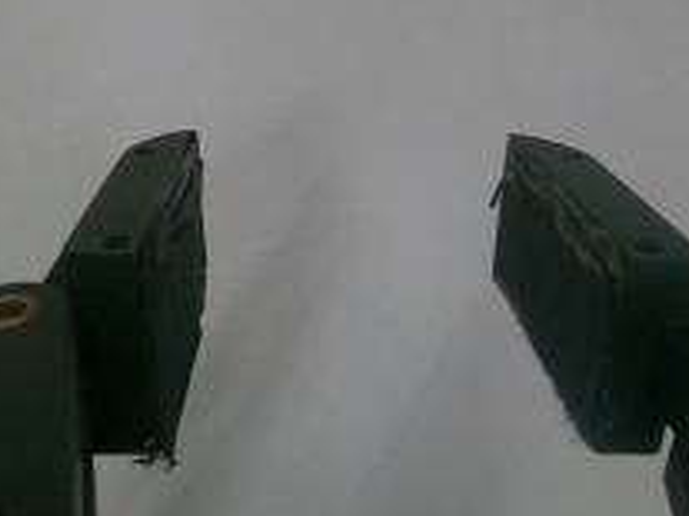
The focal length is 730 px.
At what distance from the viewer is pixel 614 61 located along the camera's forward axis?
7.34 inches

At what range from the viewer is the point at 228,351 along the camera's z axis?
0.15 m

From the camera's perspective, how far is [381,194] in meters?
0.17

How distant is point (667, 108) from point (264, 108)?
104mm

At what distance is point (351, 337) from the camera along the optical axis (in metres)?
0.16

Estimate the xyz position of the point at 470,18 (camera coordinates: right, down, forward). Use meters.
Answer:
(0.032, -0.060, 0.180)

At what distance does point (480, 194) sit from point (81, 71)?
96 mm

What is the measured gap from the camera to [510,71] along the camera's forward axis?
179 mm

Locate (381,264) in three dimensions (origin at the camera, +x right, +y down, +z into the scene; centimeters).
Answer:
(0.8, 0.1, 16.3)

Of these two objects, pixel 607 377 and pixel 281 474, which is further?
pixel 281 474

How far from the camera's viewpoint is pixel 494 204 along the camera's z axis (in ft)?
0.56

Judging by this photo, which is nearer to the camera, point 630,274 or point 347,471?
point 630,274

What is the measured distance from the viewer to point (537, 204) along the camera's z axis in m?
0.10

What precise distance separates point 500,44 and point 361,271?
0.07 m

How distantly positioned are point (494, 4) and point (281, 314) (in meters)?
0.10

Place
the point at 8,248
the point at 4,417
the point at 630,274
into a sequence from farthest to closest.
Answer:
the point at 8,248
the point at 630,274
the point at 4,417

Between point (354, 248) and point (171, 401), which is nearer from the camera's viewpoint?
point (171, 401)

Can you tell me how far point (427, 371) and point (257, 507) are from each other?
45mm

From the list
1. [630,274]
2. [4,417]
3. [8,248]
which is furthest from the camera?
[8,248]

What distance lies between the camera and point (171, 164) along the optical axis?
94mm

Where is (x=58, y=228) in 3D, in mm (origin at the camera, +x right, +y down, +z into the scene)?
(-60, -6, 148)

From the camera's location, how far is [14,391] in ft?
0.20

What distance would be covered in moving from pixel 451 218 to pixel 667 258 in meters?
0.09
